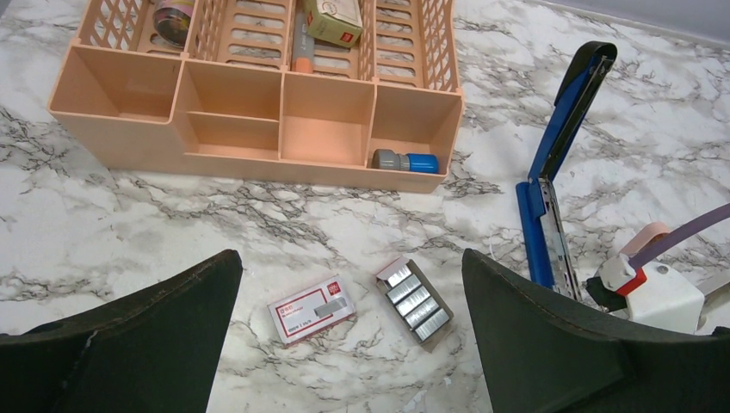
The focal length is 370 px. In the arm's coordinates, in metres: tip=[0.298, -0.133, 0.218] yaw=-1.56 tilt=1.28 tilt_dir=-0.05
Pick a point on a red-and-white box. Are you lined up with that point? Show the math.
Red-and-white box: at (318, 307)
Where the gripper would land if lowered straight down: (313, 318)
Error right in the picture ≈ 0.003 m
Error up in the picture ≈ 0.009 m
Picture right, in the arm's axes = (cos(yaw), sin(yaw)) = (cos(-1.56), sin(-1.56)) = (0.011, -1.000)
Picture up, in the arm's axes = (-sin(yaw), cos(yaw)) = (1.000, 0.011)
Move = error right × picture right + error up × picture up = 0.003 × (0.011, -1.000) + 0.009 × (1.000, 0.011) = (0.009, -0.003) m
New position = tip + move = (0.298, -0.133) + (0.009, -0.003) = (0.307, -0.136) m
Length of the move = √(0.009² + (-0.003)²) = 0.009 m
Lined up (within 0.02 m)? 0.009 < 0.02, so yes
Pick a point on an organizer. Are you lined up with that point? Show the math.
Organizer: at (259, 122)
Where the gripper would land if lowered straight down: (313, 318)
Error right in the picture ≈ -0.059 m
Error up in the picture ≈ 0.161 m
Picture right, in the arm's axes = (cos(yaw), sin(yaw)) = (cos(-1.56), sin(-1.56)) = (0.011, -1.000)
Picture up, in the arm's axes = (-sin(yaw), cos(yaw)) = (1.000, 0.011)
Move = error right × picture right + error up × picture up = -0.059 × (0.011, -1.000) + 0.161 × (1.000, 0.011) = (0.160, 0.061) m
New position = tip + move = (0.298, -0.133) + (0.160, 0.061) = (0.458, -0.072) m
Length of the move = √(0.160² + 0.061²) = 0.171 m
Lined up (within 0.02 m)? 0.171 ≥ 0.02, so no
